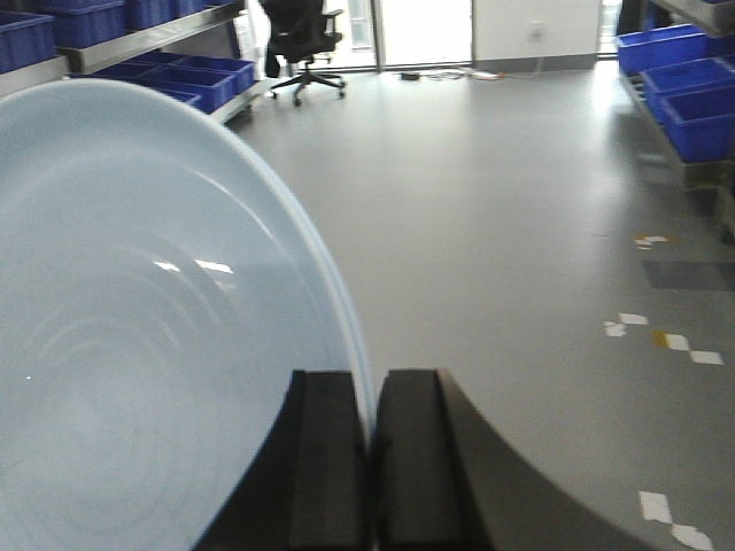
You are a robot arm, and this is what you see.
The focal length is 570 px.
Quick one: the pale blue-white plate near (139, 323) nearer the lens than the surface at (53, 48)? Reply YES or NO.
YES
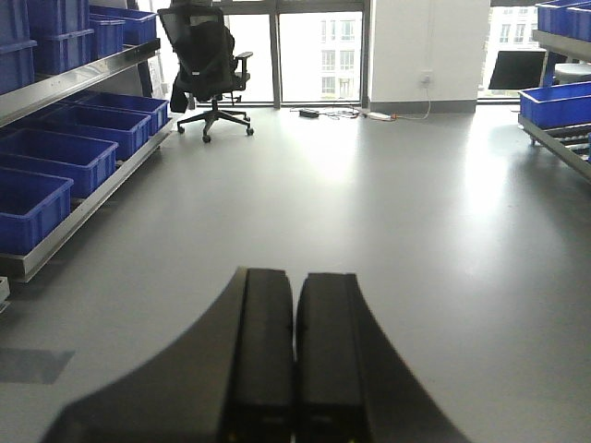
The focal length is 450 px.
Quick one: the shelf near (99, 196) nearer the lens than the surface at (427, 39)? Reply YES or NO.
YES
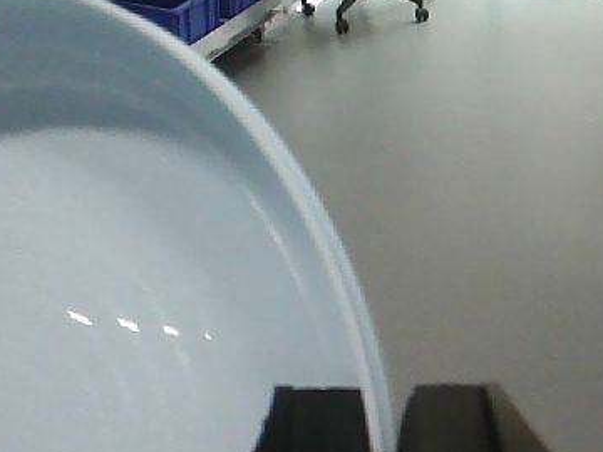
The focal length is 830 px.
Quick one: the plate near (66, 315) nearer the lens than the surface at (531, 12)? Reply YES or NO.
YES
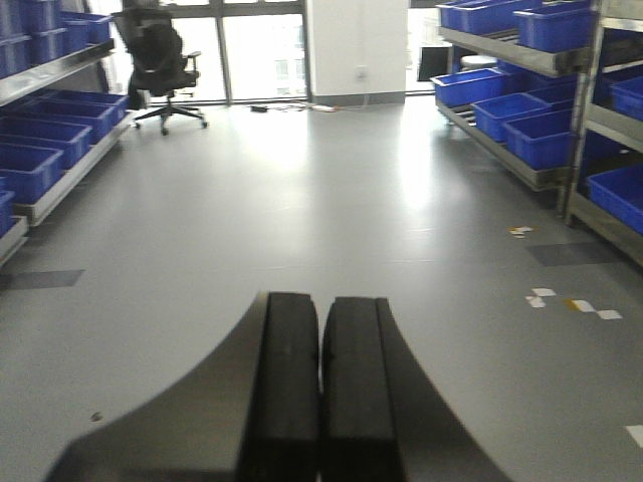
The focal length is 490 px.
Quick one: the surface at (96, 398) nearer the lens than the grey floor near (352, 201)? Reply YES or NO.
YES
